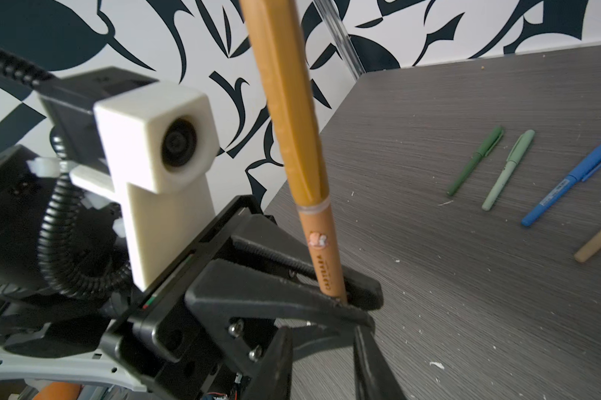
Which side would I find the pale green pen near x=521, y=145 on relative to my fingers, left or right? right
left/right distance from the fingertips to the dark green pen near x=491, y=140 27.6 centimeters to the right
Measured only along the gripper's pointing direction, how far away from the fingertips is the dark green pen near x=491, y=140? approx. 33.7 centimeters
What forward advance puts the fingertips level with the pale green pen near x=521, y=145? approx. 29.9 centimeters
